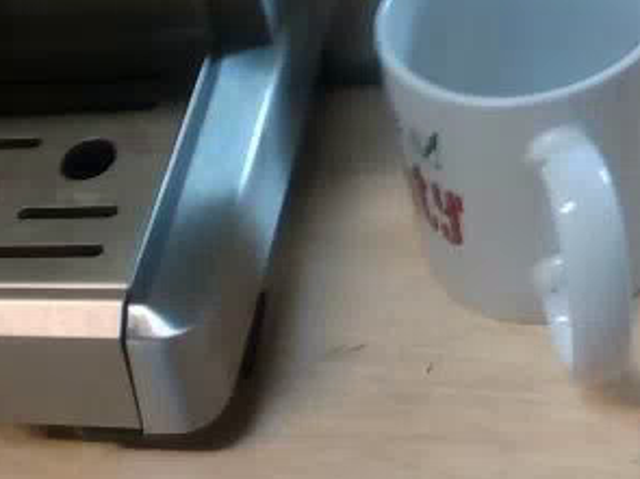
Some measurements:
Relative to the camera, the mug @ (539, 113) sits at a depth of 344 millimetres.
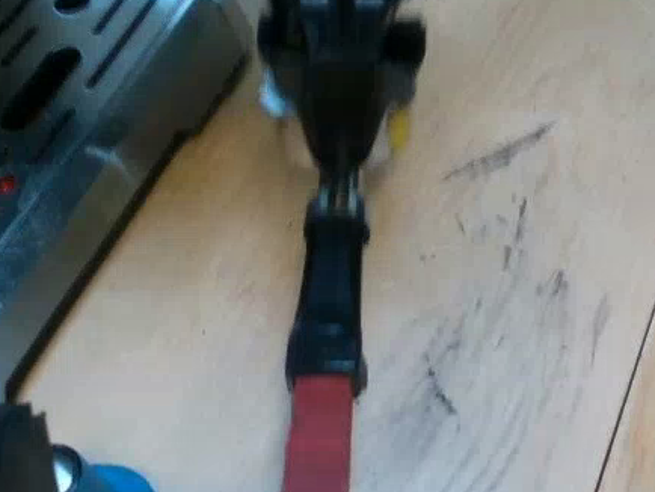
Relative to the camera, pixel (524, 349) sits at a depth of 405 millimetres.
